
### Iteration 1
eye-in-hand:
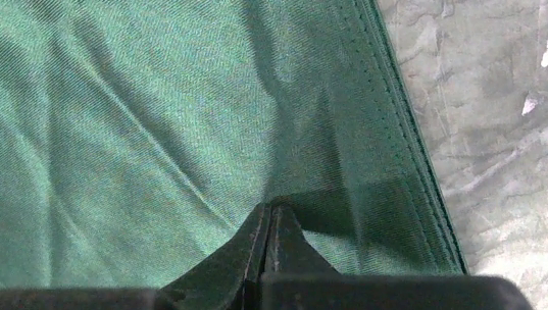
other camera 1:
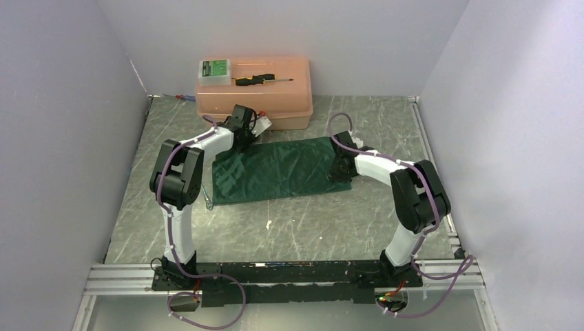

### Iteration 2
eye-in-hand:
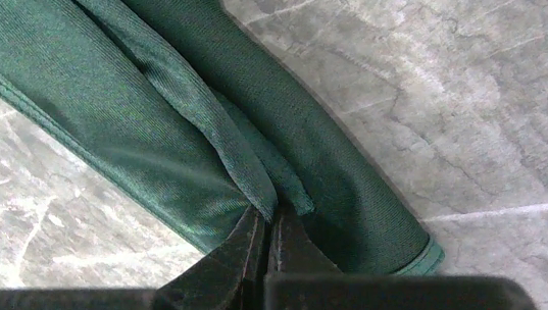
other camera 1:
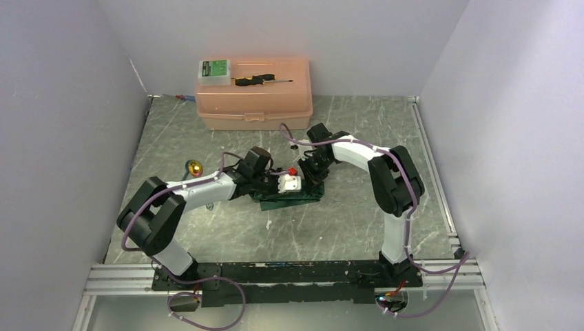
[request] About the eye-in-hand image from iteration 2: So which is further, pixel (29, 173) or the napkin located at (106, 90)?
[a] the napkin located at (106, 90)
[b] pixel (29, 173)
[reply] b
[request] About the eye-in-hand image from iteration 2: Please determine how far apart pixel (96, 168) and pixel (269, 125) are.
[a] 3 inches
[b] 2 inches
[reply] a
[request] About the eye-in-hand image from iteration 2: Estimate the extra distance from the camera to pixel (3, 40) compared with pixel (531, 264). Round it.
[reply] 1 inch
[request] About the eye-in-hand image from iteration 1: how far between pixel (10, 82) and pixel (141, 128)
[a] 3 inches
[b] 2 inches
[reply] b
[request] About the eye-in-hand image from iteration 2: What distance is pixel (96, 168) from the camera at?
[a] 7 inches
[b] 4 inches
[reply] a
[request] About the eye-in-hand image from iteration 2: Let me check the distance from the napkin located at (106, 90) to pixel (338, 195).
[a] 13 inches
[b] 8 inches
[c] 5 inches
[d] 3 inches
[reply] d
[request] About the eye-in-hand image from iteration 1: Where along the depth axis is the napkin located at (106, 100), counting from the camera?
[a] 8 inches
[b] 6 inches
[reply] b
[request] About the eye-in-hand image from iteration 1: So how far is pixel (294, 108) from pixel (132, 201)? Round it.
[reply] 3 inches
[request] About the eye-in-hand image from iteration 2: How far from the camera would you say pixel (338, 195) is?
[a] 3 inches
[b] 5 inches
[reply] b
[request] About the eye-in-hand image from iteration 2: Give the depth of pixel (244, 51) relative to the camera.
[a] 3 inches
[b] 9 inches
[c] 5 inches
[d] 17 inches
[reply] c
